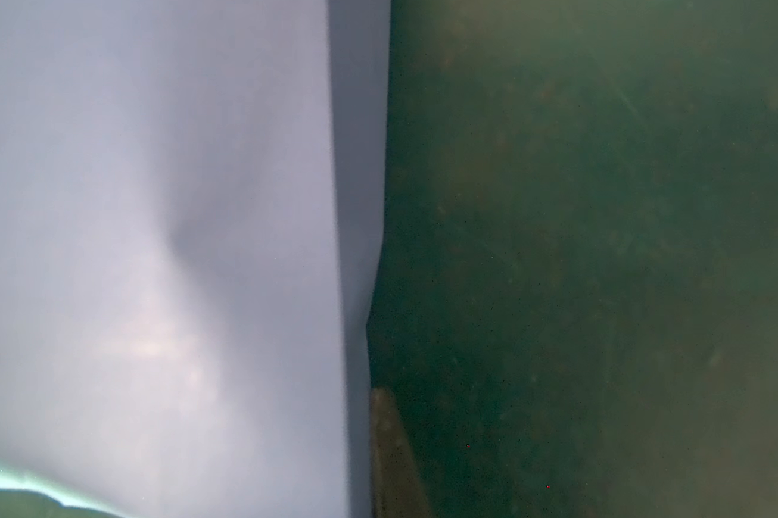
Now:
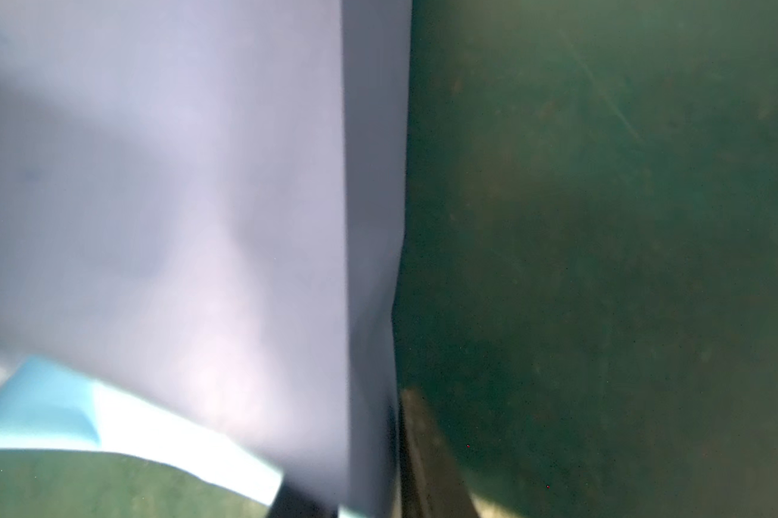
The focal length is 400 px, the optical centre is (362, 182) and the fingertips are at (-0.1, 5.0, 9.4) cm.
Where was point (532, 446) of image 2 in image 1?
[527, 463]
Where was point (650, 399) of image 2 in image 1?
[655, 408]
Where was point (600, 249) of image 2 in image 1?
[602, 244]
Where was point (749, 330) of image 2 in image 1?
[759, 332]
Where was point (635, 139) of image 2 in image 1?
[641, 125]
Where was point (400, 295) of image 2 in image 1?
[378, 297]
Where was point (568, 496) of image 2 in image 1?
out of view
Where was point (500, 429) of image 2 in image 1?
[492, 445]
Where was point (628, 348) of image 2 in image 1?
[631, 352]
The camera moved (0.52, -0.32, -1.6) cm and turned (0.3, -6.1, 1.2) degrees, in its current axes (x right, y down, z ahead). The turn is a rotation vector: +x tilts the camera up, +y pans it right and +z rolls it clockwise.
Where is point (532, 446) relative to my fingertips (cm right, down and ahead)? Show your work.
In image 1: (527, 463)
Lens distortion: small
With the camera's turn undone = (527, 463) rotated by (-0.3, 6.1, -1.2) degrees = (586, 477)
Shift in x = 586 - 532 = 54 px
Pixels from centre = 586 - 362 = 224 px
Depth = (focal length · move right - pixels from centre · move ahead) / shift = (400 · 0.52 - 224 · (-1.6)) / 54 = (208 - (-358.4)) / 54 = 566.4 / 54 = 10.5 cm
Right of the camera ≈ 4.5 cm
Down from the camera ≈ 6.5 cm
From the fingertips = (right, down, depth) - fingertips = (4.5, 6.5, 10.5) - (-0.1, 5.0, 9.4) = (4.6, 1.5, 1.1) cm
Is that point where the fingertips would close? maybe
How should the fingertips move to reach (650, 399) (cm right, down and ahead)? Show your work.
In image 1: (655, 408)
Lens distortion: small
With the camera's turn undone = (655, 408) rotated by (-0.3, 6.1, -1.2) degrees = (733, 424)
Shift in x = 733 - 650 = 83 px
Pixels from centre = 733 - 362 = 371 px
Depth = (focal length · move right - pixels from centre · move ahead) / shift = (400 · 0.52 - 371 · (-1.6)) / 83 = (208 - (-593.6)) / 83 = 801.6 / 83 = 9.7 cm
Right of the camera ≈ 6.9 cm
Down from the camera ≈ 5.0 cm
From the fingertips = (right, down, depth) - fingertips = (6.9, 5.0, 9.7) - (-0.1, 5.0, 9.4) = (7.0, 0.0, 0.3) cm
Is that point where the fingertips would close? no
